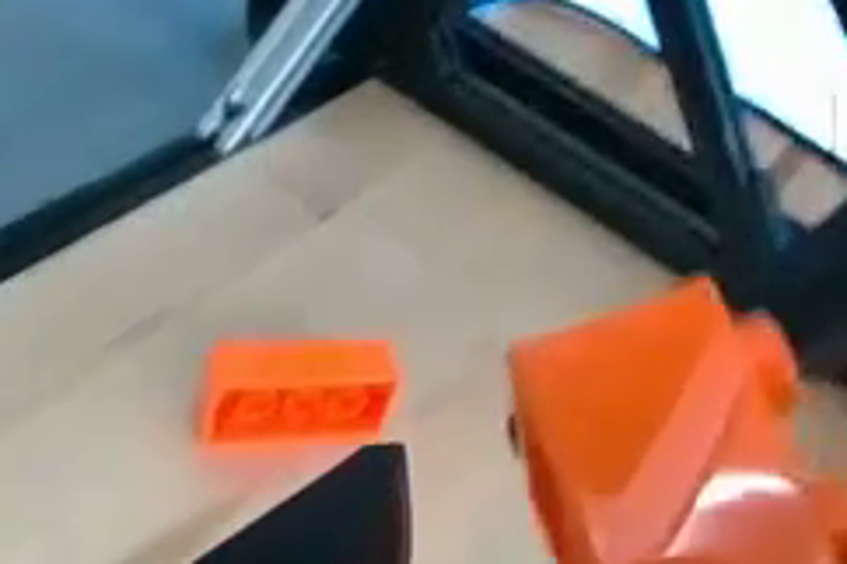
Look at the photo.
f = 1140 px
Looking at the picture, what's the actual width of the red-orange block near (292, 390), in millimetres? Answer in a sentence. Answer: From the image, the width of the red-orange block near (292, 390) is estimated at 37mm.
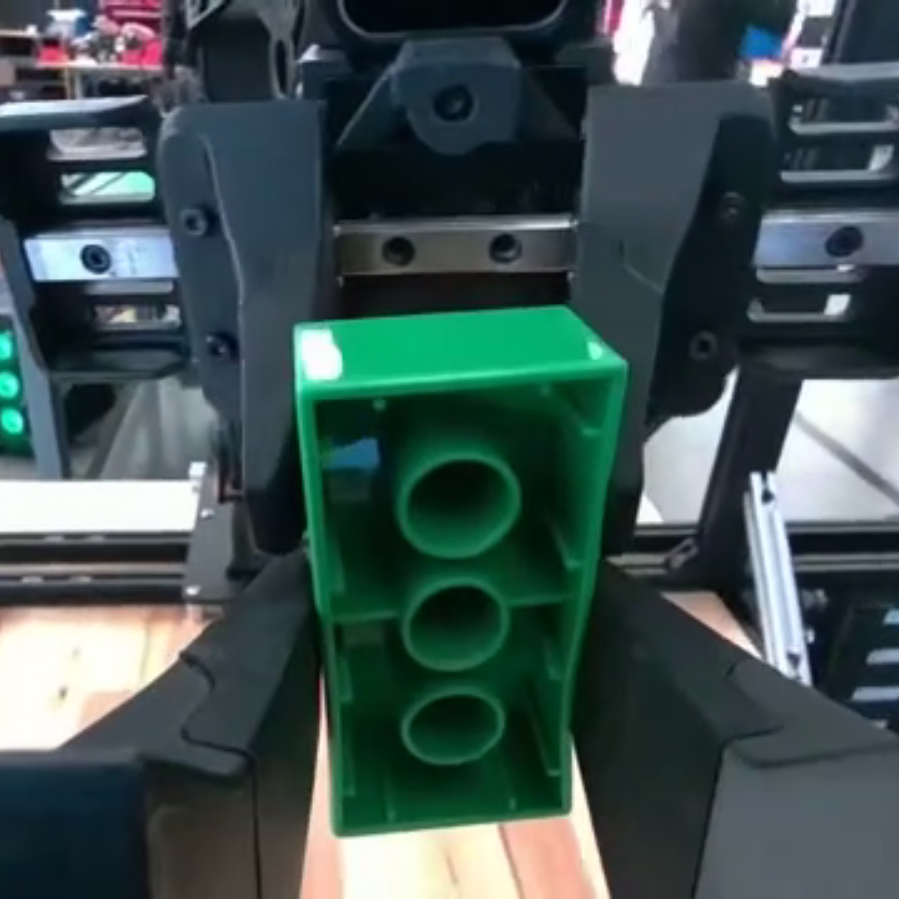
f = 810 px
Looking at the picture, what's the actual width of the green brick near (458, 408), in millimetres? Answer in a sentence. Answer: From the image, the width of the green brick near (458, 408) is estimated at 30mm.
